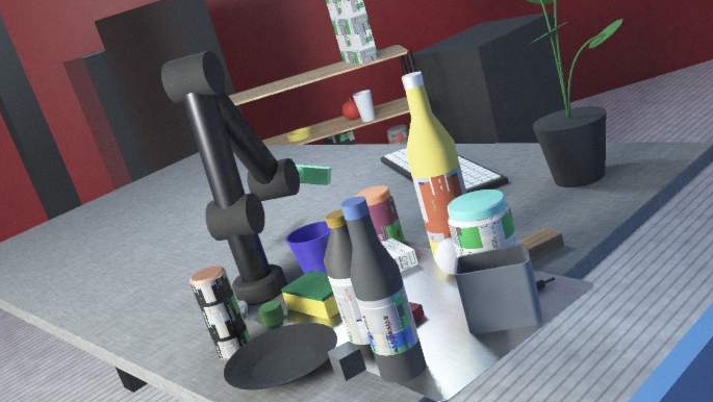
How far back from the lens is the cup @ (311, 249)? Answer in cm. A rough figure will do. Leave out the unit. 124
Roughly how much farther back than the bottle @ (382, 299) is the sponge @ (311, 295)? Answer in cm. A rough figure will do. Leave out the unit. 26
Estimate how far from the lens the spot at pixel (329, 303) is. Answer in cm. A rough figure will do. Leave out the unit. 112
Checking: how far is the bottle @ (382, 299) from the spot at pixel (254, 365)? Answer in cm. A rough figure will do. Leave out the unit. 27
Tell me the distance between the camera and the spot at pixel (278, 321). Answer in cm. A rough figure will do. Leave out the unit. 115
Along the viewing direction, how far away is the spot at pixel (285, 368)? Answer in cm. A rough figure will do. Leave out the unit. 101
what depth is the spot at pixel (225, 228) at
Answer in cm. A rough figure will do. Leave out the unit. 122
